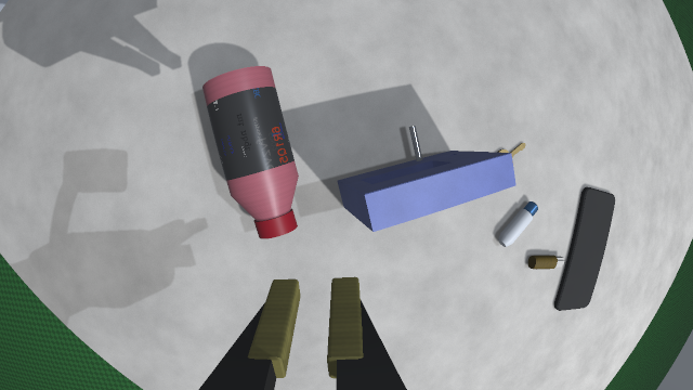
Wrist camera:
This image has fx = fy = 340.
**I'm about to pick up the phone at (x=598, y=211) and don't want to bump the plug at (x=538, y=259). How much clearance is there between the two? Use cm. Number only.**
1.8

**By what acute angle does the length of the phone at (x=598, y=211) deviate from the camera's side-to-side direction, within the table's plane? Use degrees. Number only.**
80

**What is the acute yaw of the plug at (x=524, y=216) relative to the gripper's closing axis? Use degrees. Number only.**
40

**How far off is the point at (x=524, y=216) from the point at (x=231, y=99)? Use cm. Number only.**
28.4

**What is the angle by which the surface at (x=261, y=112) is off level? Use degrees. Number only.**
28

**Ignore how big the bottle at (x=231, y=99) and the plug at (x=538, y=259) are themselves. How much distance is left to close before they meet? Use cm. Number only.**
25.3

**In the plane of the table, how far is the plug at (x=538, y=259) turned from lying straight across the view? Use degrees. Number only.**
7

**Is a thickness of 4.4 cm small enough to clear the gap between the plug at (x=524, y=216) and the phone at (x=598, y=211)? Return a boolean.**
True

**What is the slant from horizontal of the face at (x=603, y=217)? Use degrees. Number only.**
0

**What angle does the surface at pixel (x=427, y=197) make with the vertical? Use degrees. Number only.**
90

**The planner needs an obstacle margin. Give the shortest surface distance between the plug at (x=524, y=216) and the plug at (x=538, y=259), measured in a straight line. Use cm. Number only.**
3.9

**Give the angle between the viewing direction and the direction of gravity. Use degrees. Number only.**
14

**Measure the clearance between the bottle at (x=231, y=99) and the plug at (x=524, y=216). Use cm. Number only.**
19.8

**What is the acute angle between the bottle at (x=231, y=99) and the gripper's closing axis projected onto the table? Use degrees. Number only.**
79

